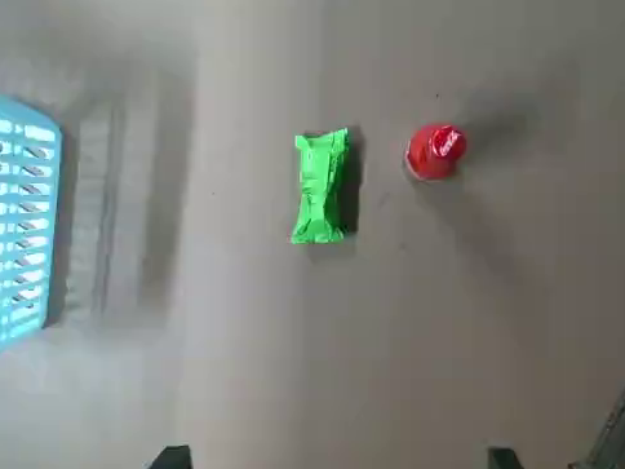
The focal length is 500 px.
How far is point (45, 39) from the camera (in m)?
0.544
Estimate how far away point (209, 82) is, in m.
0.553
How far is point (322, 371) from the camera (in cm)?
60.3
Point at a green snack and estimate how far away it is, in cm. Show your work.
Pixel: (324, 151)
Endpoints: (317, 241), (322, 136)
Size in pixels = √((322 - 317)² + (241 - 136)²) = 105 px
Actual size ≈ 11.7 cm
Depth = focal length · actual size / size in pixels = 500 · 11.7 / 105 = 55.7 cm
